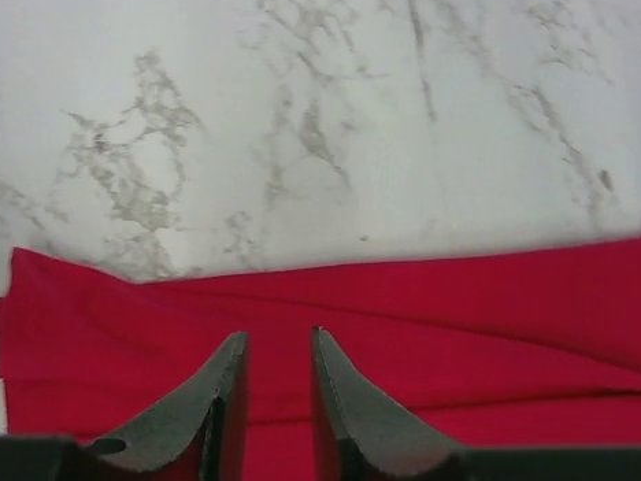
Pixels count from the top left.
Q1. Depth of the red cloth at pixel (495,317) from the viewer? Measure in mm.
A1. 309 mm.

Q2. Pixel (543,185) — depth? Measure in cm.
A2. 33.3 cm.

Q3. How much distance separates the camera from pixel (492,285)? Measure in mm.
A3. 311 mm.

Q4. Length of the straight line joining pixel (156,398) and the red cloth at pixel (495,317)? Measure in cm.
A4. 19.0 cm.

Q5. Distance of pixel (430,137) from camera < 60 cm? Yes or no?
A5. Yes.

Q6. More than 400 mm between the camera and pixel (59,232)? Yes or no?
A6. No.

